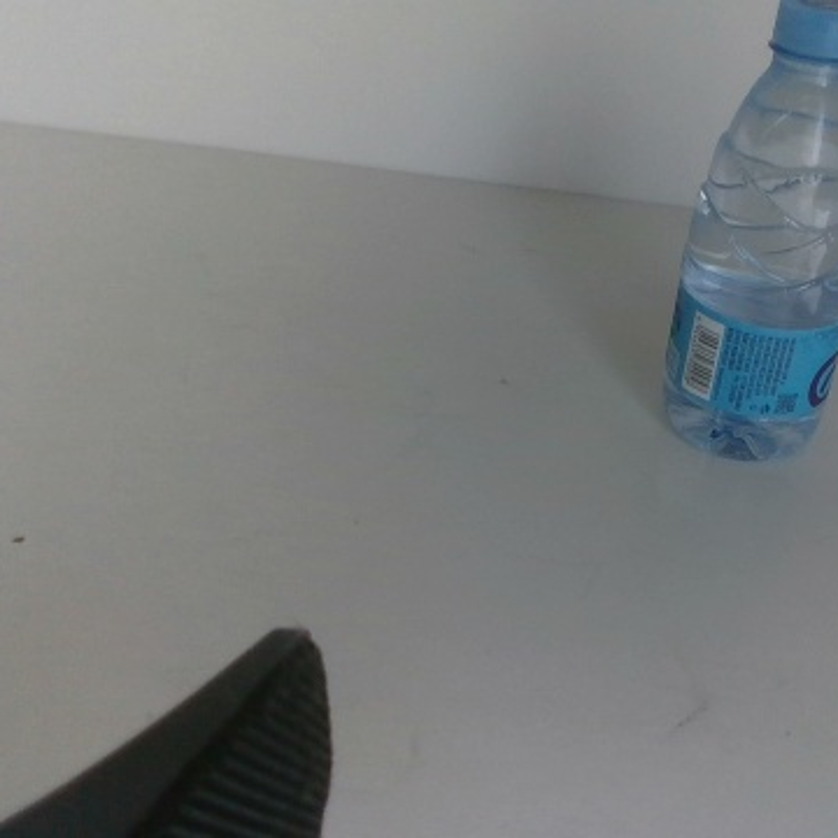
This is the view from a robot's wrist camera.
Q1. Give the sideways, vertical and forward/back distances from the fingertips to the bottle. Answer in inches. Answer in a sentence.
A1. The fingertips will meet the bottle after a gripper-frame move of 2.5 inches right, 0.1 inches up and 10.4 inches forward.

